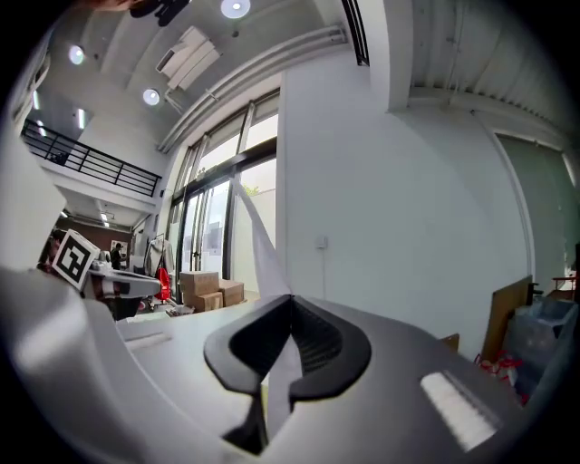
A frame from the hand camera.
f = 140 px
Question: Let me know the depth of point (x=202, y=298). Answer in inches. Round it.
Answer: 33 in.

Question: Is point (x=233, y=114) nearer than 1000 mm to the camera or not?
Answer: No.

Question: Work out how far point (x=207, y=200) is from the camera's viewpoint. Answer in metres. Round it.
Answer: 2.27 m.

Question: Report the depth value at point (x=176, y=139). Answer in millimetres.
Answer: 3145 mm.

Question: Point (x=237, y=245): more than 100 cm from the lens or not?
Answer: Yes.

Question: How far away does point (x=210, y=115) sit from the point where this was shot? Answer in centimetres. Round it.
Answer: 264 cm.

